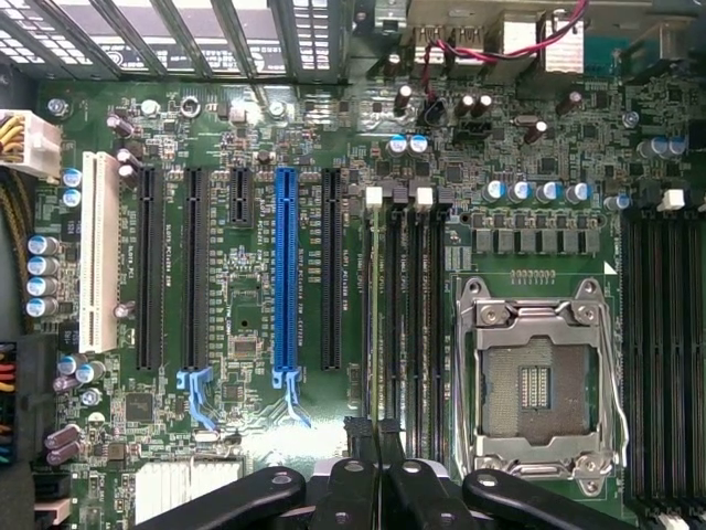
Of the two, the surface at 343,34 and the surface at 435,403, the one nearest the camera is the surface at 343,34.
Measured from the camera, the farther of the surface at 631,120 and the surface at 522,36 is the surface at 631,120.
